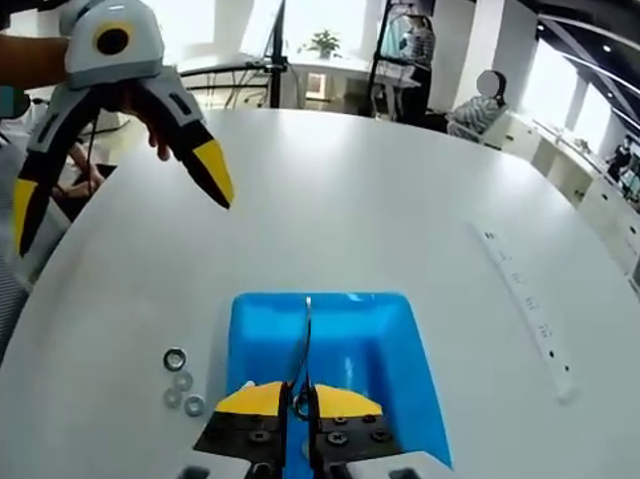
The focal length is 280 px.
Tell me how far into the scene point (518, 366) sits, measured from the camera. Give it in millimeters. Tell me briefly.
Looking through the camera, point (518, 366) is about 210 mm away.
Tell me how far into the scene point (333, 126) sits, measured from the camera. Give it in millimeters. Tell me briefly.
Looking through the camera, point (333, 126) is about 615 mm away.
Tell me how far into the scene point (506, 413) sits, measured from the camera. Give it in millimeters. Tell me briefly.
Looking through the camera, point (506, 413) is about 173 mm away.
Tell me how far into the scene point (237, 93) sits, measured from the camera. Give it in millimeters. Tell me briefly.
Looking through the camera, point (237, 93) is about 3273 mm away.
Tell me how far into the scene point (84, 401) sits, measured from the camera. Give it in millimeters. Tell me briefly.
Looking through the camera, point (84, 401) is about 130 mm away.
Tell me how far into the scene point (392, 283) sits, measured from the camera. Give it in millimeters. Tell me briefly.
Looking through the camera, point (392, 283) is about 274 mm away.
